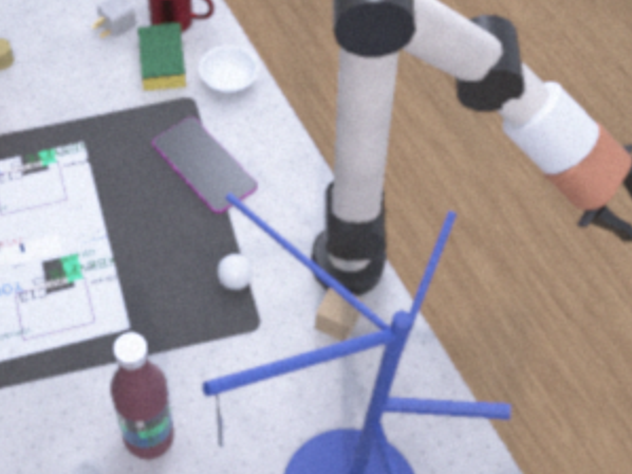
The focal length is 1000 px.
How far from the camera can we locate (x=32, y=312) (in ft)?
4.001

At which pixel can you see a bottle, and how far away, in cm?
(140, 400), 100.6 cm

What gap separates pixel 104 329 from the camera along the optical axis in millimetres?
1214

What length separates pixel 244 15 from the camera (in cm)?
273.3

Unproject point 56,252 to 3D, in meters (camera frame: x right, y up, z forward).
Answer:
(-0.335, -0.021, 1.266)

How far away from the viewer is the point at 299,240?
51.24 inches

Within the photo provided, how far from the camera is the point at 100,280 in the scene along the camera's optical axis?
1.249 m

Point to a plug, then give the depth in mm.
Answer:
(115,17), 1434 mm

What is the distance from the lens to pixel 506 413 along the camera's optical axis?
0.884 meters

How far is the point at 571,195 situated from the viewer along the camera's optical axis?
1151mm

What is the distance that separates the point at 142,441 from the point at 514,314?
136.8cm

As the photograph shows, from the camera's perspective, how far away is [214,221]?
1.307m

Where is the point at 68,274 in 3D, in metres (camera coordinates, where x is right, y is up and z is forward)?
(-0.314, -0.047, 1.251)
